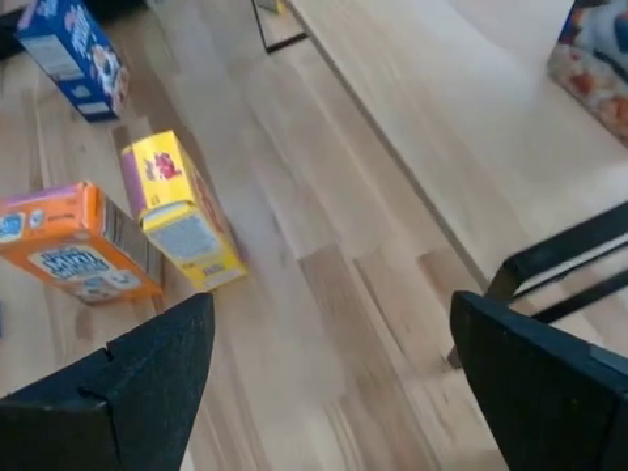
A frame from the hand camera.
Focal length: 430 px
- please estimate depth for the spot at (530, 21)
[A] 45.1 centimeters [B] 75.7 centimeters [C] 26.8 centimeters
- C
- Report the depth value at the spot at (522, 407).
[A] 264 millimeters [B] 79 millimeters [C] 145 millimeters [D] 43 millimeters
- B
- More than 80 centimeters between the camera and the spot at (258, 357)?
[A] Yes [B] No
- B
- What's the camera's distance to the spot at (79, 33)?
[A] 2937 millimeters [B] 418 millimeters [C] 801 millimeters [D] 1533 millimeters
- B
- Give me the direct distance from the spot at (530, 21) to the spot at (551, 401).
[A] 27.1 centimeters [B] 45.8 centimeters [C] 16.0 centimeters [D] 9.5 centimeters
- A
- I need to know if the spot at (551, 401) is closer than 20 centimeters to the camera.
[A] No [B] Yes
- B
